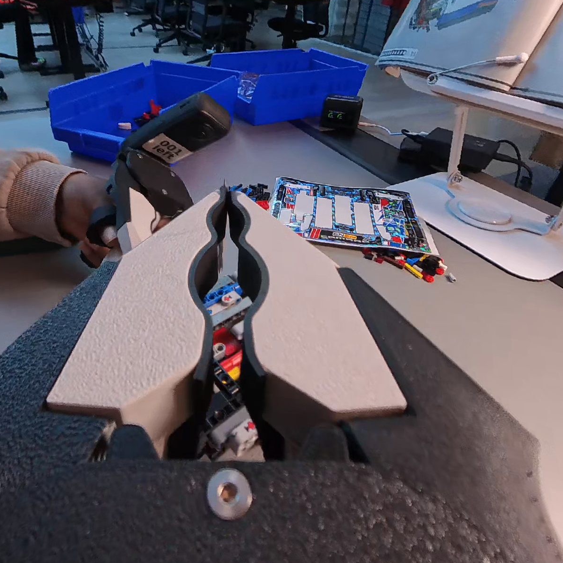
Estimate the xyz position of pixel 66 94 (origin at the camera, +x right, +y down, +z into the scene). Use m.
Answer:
(-0.352, -0.306, 0.543)

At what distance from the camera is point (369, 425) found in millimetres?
68

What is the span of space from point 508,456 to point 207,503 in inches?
1.81

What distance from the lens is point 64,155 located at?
573mm

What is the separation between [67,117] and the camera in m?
0.56

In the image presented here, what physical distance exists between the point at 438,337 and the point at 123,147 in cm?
34.2

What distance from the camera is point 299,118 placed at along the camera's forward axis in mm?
793

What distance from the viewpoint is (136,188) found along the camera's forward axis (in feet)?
0.96

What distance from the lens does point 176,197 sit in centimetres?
33.2

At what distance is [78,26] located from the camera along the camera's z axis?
11.695ft

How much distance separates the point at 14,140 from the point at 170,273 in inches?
28.46

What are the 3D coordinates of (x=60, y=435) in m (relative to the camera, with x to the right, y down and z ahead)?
(-0.035, 0.024, 0.060)

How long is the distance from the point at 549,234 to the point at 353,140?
35.0cm

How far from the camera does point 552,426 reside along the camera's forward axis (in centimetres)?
32.7

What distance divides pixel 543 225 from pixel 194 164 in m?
0.50

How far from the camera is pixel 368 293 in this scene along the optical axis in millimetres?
92

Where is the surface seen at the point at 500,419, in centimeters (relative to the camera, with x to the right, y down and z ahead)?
(3.5, 2.2, 7.2)
